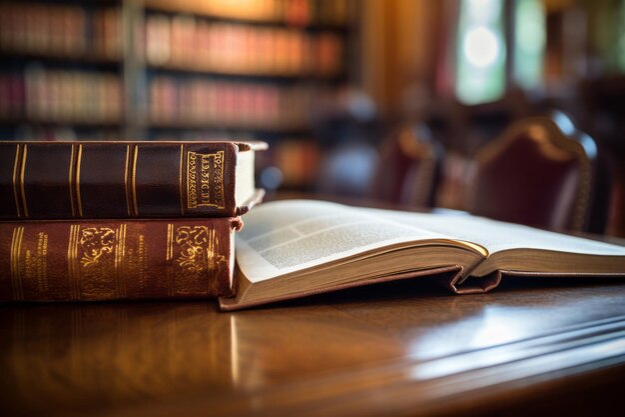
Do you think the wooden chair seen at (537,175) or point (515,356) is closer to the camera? point (515,356)
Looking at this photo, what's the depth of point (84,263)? around 1.84 m
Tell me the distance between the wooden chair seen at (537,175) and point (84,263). around 1.82 m
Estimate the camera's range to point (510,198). around 3.20 m
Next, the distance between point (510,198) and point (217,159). around 1.65 m
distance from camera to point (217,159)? around 1.87 m
